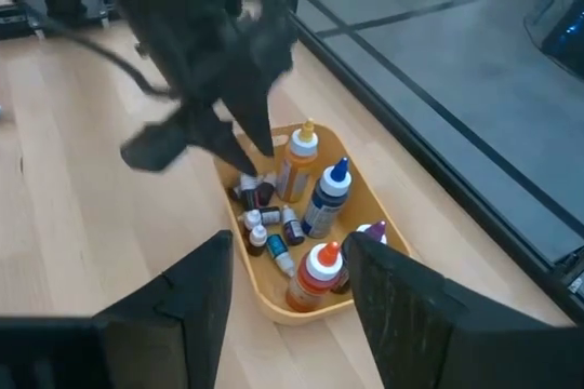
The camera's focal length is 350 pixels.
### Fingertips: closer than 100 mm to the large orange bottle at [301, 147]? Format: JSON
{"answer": false}

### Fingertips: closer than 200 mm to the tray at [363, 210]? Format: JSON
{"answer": false}

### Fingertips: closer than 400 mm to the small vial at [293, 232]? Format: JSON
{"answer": true}

